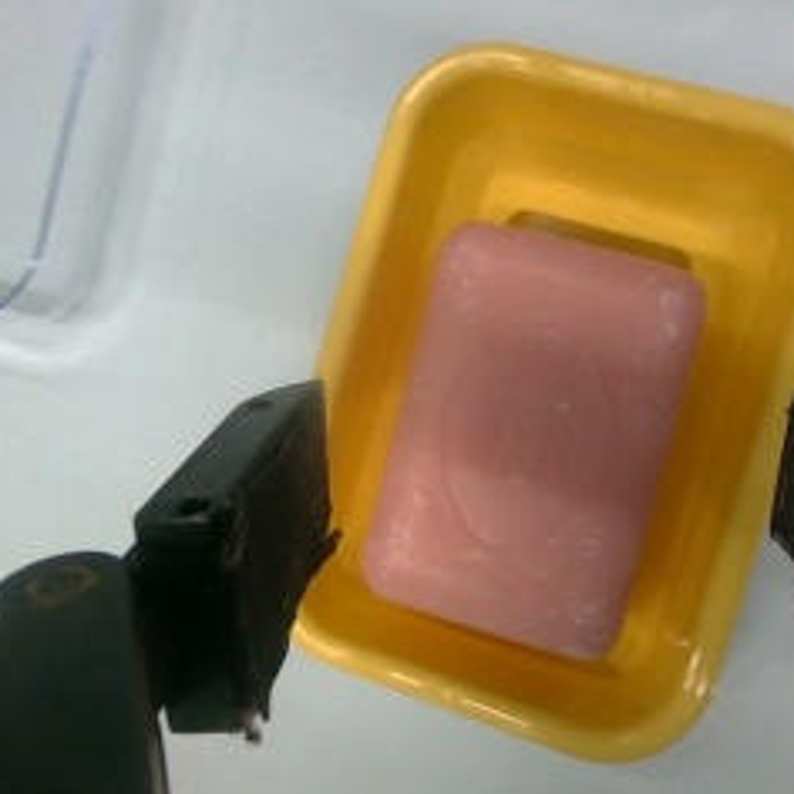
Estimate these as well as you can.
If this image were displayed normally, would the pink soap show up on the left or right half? right
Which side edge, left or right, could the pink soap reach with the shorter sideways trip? right
